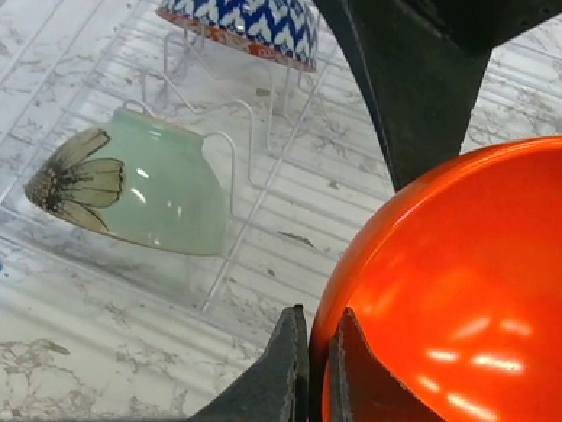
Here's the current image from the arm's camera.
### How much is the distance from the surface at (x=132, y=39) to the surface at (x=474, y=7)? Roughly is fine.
368 mm.

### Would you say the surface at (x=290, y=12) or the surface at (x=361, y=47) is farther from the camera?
The surface at (x=290, y=12).

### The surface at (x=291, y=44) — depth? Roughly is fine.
373 mm.

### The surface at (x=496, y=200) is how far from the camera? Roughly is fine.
148 mm.

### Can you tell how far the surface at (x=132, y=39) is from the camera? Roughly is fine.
506 mm.

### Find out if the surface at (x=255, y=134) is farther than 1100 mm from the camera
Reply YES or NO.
NO.

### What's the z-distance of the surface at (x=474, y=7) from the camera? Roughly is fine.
202 mm.

